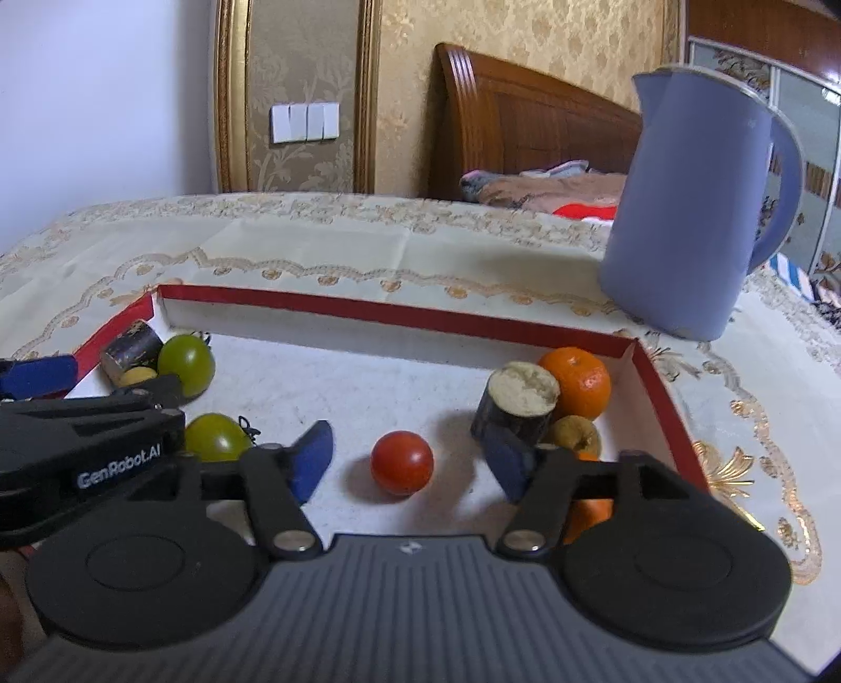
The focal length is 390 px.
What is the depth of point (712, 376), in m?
0.236
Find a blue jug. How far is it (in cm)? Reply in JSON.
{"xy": [694, 210], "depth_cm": 24.6}
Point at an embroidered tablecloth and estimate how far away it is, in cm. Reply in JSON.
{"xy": [315, 247], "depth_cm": 38.0}
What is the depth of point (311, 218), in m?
0.453
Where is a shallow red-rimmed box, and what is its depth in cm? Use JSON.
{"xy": [399, 314], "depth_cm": 22.2}
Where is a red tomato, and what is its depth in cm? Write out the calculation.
Location: (402, 463)
Edge pixels: (384, 434), (418, 491)
Size in pixels = √((418 - 384)² + (491 - 434)²) = 66 px
Physical size ≈ 2.7 cm
Depth = focal length · physical size / size in pixels = 390 · 2.7 / 66 = 16.0 cm
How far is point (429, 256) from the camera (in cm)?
37.5
